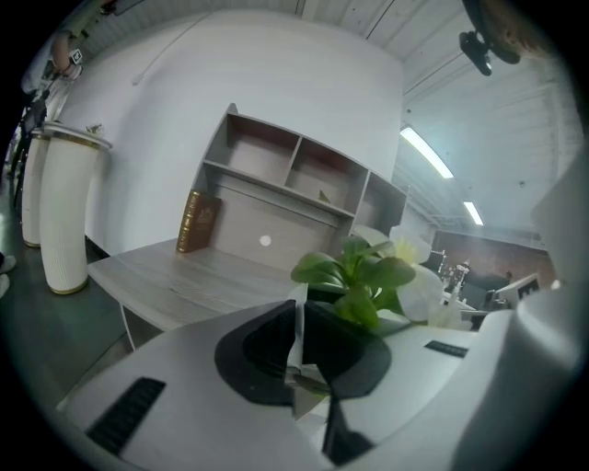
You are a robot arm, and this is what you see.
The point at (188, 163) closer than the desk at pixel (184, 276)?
No.
